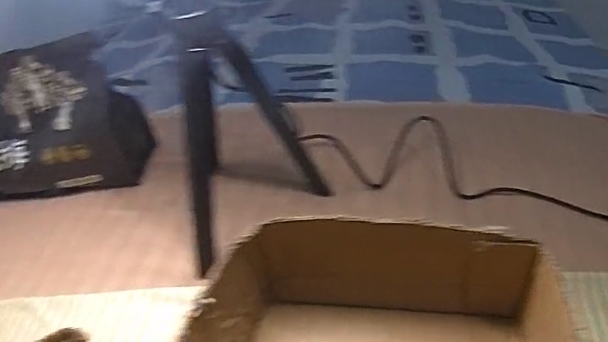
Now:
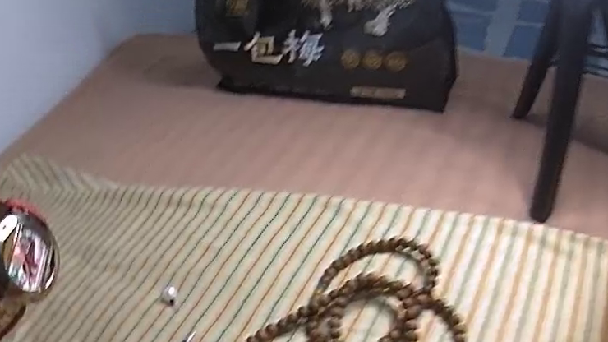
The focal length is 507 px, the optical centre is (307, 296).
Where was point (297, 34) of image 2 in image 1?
[7, 143]
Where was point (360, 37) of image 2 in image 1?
[51, 135]
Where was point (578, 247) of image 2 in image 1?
hidden
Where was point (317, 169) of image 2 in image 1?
[23, 271]
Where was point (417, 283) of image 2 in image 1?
out of view
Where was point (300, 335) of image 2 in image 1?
out of view
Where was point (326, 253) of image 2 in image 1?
out of view
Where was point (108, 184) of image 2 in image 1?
out of view
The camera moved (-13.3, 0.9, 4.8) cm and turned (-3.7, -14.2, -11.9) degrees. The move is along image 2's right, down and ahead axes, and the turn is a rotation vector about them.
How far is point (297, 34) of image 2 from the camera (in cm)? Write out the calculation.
Match in image 1: (7, 143)
Lens distortion: too large to triangulate
Depth by eye ≈ 39.9 cm
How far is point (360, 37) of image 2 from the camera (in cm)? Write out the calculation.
Match in image 1: (51, 135)
Lens distortion: too large to triangulate
Depth by eye ≈ 37.5 cm
